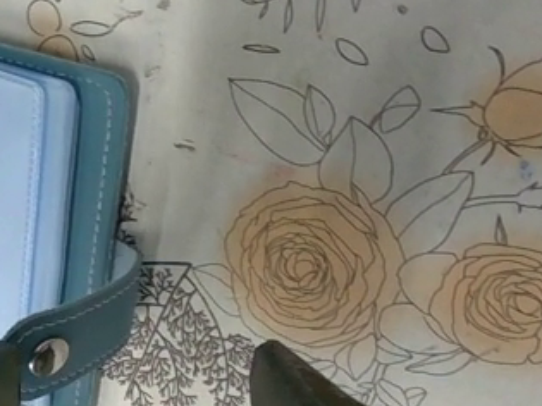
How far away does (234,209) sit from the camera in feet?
0.566

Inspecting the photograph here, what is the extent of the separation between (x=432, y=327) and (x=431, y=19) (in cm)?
6.2

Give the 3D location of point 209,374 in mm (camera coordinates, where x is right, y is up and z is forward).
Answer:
(-16, -44, 187)

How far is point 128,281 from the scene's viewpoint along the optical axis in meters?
0.171

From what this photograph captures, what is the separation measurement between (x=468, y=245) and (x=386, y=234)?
0.64 inches

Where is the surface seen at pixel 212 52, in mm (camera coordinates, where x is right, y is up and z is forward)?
(-13, 32, 164)

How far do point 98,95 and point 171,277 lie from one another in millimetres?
48

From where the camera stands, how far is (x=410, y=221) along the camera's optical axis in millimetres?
160

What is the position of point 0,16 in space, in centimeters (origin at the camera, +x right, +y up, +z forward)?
(-6.7, 4.7, 18.0)

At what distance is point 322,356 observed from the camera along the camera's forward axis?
0.175 m

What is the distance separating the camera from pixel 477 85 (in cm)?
14.9

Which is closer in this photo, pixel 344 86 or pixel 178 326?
pixel 344 86

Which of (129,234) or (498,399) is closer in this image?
(498,399)

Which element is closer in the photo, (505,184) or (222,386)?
(505,184)

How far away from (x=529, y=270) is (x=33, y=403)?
5.27 inches

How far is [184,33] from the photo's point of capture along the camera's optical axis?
16.5 centimetres

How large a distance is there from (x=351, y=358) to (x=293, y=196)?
39 millimetres

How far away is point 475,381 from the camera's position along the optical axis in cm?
16.4

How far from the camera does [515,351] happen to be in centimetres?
16.0

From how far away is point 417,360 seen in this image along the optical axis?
0.167m
